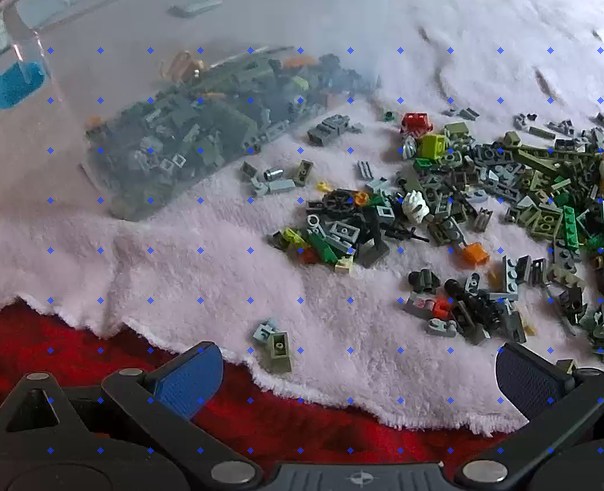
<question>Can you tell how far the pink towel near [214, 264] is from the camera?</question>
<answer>roughly 24.1 cm</answer>
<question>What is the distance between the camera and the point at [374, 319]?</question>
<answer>roughly 21.3 cm</answer>
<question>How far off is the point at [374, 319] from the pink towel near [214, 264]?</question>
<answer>roughly 9.4 cm</answer>
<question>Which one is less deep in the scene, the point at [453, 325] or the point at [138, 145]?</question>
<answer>the point at [453, 325]</answer>
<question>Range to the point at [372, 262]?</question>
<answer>roughly 23.6 cm</answer>
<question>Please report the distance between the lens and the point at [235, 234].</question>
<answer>roughly 25.6 cm</answer>
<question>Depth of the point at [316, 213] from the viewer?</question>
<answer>roughly 25.8 cm</answer>
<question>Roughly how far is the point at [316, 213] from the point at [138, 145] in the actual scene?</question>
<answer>roughly 11.6 cm</answer>
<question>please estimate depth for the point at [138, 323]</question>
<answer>roughly 21.2 cm</answer>
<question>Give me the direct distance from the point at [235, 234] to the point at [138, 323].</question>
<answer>roughly 7.9 cm</answer>
